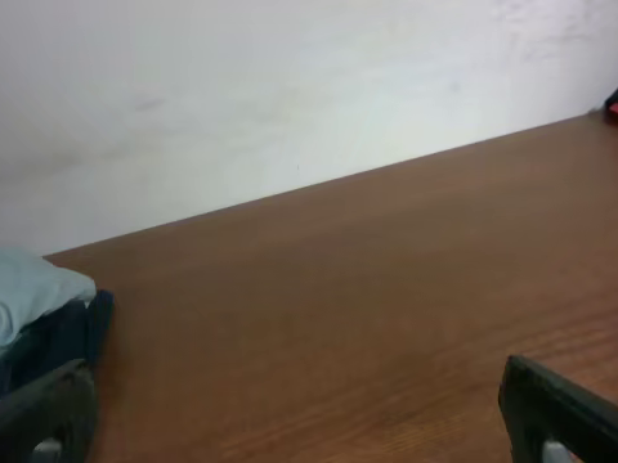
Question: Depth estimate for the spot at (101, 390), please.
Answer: 13.5 inches, roughly.

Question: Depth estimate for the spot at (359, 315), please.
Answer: 14.7 inches, roughly.

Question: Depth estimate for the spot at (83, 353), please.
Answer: 13.7 inches, roughly.

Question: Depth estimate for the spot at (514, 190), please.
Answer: 21.0 inches, roughly.

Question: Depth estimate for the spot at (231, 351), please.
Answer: 14.1 inches, roughly.

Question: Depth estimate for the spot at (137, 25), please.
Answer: 19.7 inches, roughly.

